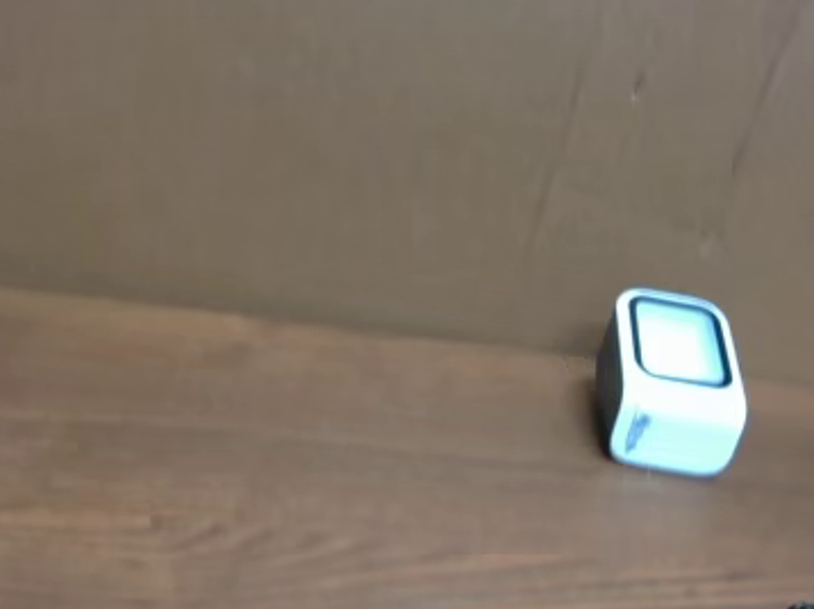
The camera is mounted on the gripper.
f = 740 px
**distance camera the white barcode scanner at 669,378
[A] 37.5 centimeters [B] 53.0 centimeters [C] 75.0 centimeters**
B

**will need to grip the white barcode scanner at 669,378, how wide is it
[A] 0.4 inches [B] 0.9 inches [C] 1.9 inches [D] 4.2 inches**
D

